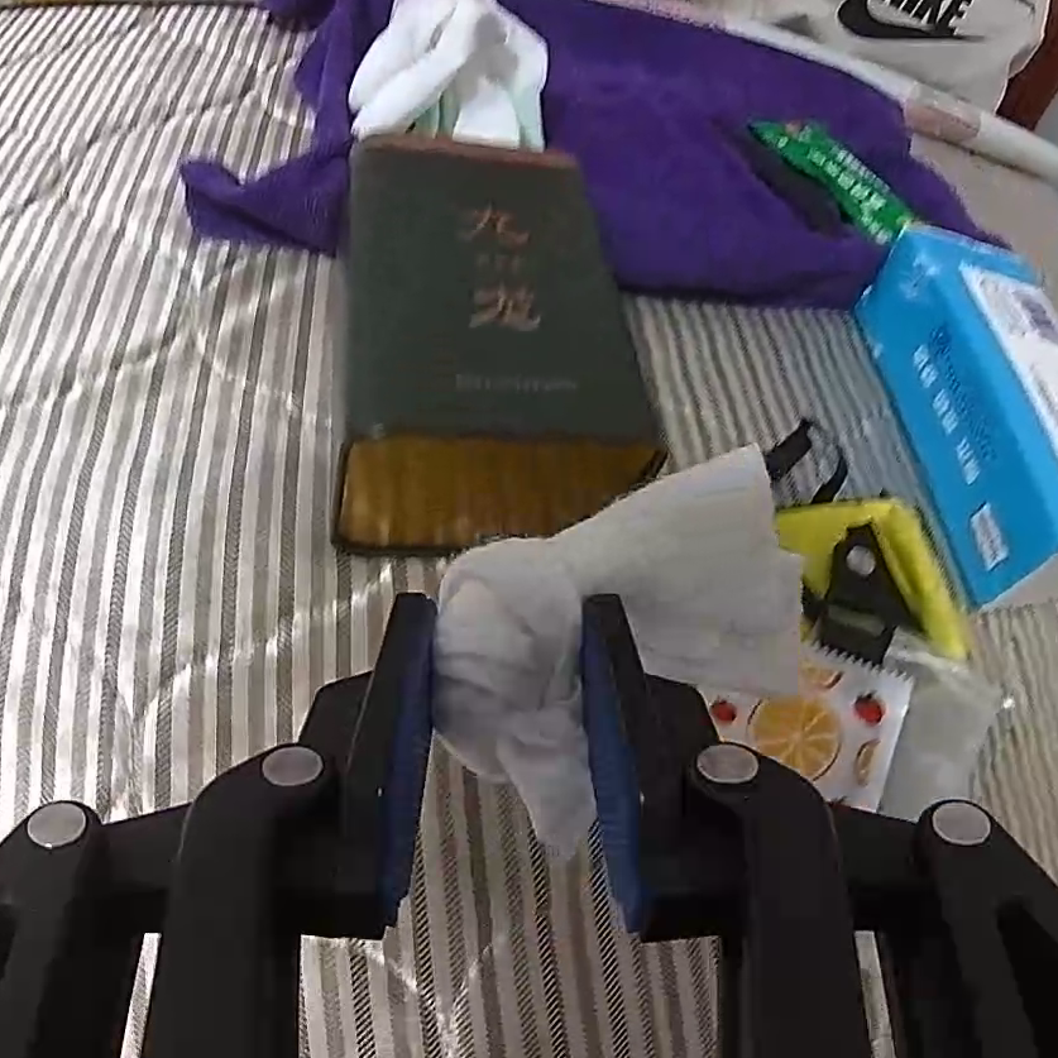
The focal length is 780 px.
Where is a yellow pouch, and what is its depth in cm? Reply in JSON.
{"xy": [866, 561], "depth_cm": 23.7}
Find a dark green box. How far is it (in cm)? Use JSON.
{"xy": [480, 340], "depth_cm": 19.1}
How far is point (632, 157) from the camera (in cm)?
36.0
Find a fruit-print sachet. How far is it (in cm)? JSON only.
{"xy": [809, 719], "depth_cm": 18.9}
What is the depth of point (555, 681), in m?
0.117
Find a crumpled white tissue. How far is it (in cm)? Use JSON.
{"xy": [620, 580], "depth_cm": 12.9}
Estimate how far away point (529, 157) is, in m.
0.245
